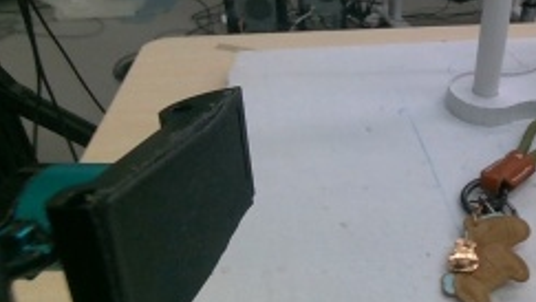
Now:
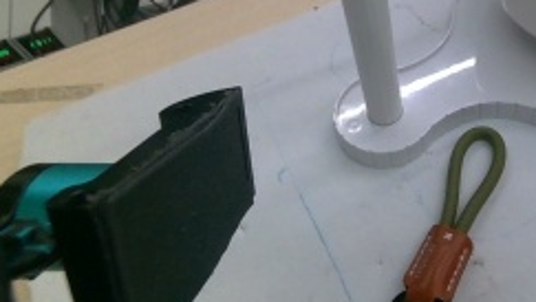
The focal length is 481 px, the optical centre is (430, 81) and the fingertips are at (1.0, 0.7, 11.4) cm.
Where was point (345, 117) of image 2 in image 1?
[456, 86]
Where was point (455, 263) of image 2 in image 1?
[521, 169]
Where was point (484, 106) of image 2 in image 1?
out of view
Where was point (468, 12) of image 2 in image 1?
out of view
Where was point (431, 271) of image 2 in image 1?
[503, 168]
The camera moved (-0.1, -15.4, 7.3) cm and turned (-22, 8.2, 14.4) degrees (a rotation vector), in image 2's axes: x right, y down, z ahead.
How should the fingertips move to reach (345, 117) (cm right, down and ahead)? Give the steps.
Same point in image 1: (456, 86)
Lens distortion: small
Corrected for the turn = (456, 86) rotated by (22, -8.2, -14.4) degrees = (362, -104)
Shift in y = -104 − 117 = -221 px
Pixels from centre = -104 − 81 = -185 px
Depth = (focal length × move down − pixels from centre × move ahead) / shift = (481 × (-15.4) − (-185) × 7.3) / (-221) = (-7407.4 − (-1350.5)) / (-221) = -6056.9 / (-221) = 27.4 cm
Right of the camera = (x − centre x) × depth / focal length = (345 − 430) × 27.4 / 481 = -4.8 cm
Down from the camera = (y − centre y) × depth / focal length = (117 − 81) × 27.4 / 481 = 2.1 cm
Offset = (right, down, depth) − fingertips = (-4.8, 2.1, 27.4) − (1.0, 0.7, 11.4) = (-5.8, 1.4, 16.0) cm
If I closed now, would that point be between the fingertips? no
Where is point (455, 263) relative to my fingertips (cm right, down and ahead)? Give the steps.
Same point in image 1: (521, 169)
Lens distortion: small
Corrected for the turn = (521, 169) rotated by (22, -8.2, -14.4) degrees = (447, -33)
Shift in y = -33 − 263 = -296 px
Pixels from centre = -33 − 81 = -114 px
Depth = (focal length × move down − pixels from centre × move ahead) / shift = (481 × (-15.4) − (-114) × 7.3) / (-296) = (-7407.4 − (-832.2)) / (-296) = -6575.2 / (-296) = 22.2 cm
Right of the camera = (x − centre x) × depth / focal length = (455 − 430) × 22.2 / 481 = 1.2 cm
Down from the camera = (y − centre y) × depth / focal length = (263 − 81) × 22.2 / 481 = 8.4 cm
Offset = (right, down, depth) − fingertips = (1.2, 8.4, 22.2) − (1.0, 0.7, 11.4) = (0.2, 7.7, 10.8) cm
If I closed now, would that point be between the fingertips? no
